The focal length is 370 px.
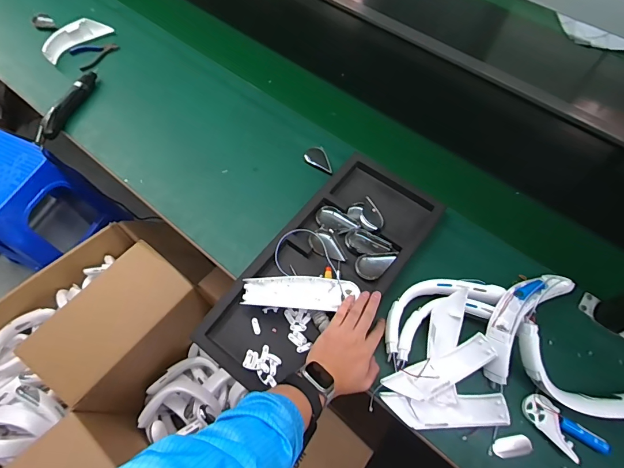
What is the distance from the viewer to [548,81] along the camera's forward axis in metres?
1.670

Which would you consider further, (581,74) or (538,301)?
(581,74)

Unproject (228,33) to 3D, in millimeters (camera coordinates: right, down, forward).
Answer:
(-360, -860, 1580)

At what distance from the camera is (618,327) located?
63.7cm

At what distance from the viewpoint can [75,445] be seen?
85.3 cm

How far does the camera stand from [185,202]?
0.774 metres

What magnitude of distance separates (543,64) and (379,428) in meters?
1.719

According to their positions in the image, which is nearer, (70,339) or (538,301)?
(538,301)

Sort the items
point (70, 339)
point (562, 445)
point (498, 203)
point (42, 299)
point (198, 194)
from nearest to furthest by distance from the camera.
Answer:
point (562, 445)
point (198, 194)
point (70, 339)
point (498, 203)
point (42, 299)

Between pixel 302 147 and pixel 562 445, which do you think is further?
pixel 302 147

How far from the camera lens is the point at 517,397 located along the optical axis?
1.907 ft

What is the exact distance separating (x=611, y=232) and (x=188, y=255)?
4.189 ft

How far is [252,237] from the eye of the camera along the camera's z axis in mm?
750

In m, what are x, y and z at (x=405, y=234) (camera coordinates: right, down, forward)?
(0.183, 0.002, 0.717)

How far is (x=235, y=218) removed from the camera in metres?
0.774

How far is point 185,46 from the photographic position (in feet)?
3.453

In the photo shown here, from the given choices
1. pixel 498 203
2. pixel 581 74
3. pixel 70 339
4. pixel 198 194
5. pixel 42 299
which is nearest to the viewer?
pixel 198 194

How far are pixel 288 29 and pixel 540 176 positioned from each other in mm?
1587

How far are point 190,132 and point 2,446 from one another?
98.0 cm

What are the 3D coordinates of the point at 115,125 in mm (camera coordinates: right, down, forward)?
(-469, -257, 876)

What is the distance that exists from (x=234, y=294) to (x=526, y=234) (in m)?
0.865

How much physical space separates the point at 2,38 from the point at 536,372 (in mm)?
1525

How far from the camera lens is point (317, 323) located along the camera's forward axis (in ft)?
2.073
